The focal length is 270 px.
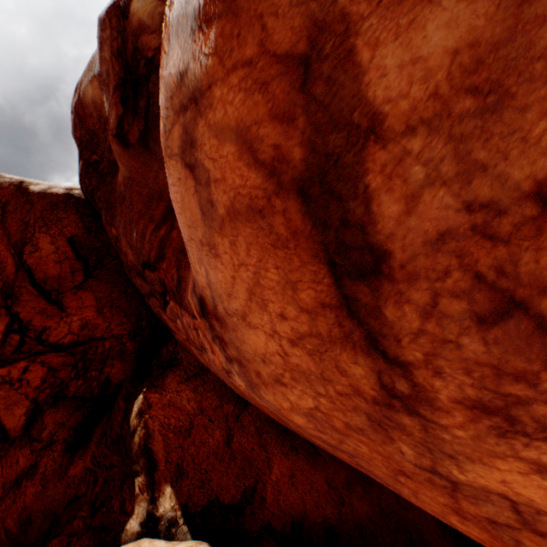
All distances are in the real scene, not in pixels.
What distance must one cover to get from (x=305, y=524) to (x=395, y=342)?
24.0 feet

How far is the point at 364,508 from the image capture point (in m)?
7.39

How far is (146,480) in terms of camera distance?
294 inches

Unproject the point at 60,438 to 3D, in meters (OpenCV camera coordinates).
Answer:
(-7.05, 5.47, 9.05)

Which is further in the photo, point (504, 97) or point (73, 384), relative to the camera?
point (73, 384)

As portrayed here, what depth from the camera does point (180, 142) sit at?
10.8 feet

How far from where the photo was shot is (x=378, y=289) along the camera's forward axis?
7.15ft

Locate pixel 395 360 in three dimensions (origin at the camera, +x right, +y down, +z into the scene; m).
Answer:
(1.05, 0.75, 2.35)

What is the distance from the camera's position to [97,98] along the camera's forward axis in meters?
9.09

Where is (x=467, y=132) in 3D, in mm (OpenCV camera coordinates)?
(1489, -1081, 2104)

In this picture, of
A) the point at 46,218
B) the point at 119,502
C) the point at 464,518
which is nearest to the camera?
the point at 464,518

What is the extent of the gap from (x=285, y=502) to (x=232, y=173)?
8.17 meters

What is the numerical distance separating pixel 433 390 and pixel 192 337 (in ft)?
16.9

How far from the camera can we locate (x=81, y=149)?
11539 millimetres

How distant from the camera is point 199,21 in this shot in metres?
2.85

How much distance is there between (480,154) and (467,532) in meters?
4.70

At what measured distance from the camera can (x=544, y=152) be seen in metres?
1.85

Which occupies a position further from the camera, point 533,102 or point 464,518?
point 464,518

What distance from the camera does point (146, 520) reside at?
691 cm

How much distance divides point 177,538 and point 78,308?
8.90 m

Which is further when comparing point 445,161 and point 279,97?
point 279,97

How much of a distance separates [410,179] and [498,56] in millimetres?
1195

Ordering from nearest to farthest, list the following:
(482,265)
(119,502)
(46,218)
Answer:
1. (482,265)
2. (119,502)
3. (46,218)
